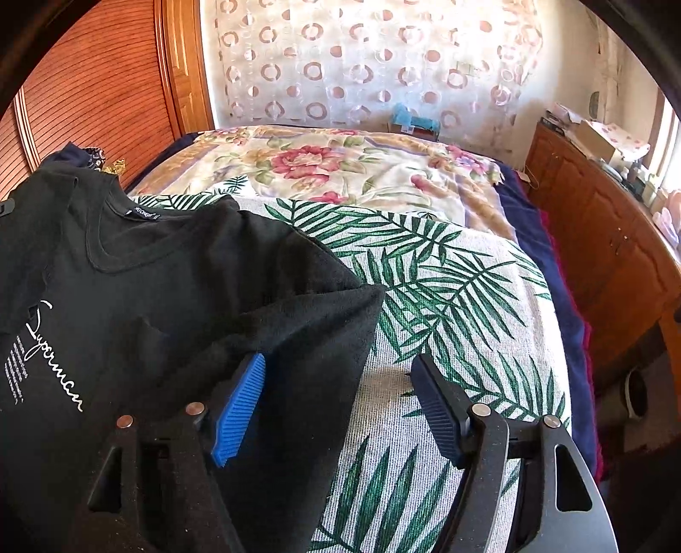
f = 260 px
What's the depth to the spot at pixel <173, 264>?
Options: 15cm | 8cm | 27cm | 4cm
15cm
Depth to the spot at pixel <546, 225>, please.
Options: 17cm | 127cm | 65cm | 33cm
65cm
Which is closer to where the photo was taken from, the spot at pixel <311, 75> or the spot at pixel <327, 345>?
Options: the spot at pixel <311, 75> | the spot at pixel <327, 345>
the spot at pixel <327, 345>
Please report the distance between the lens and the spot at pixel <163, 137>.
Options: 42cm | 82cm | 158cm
82cm
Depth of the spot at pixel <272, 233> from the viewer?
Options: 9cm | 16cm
16cm
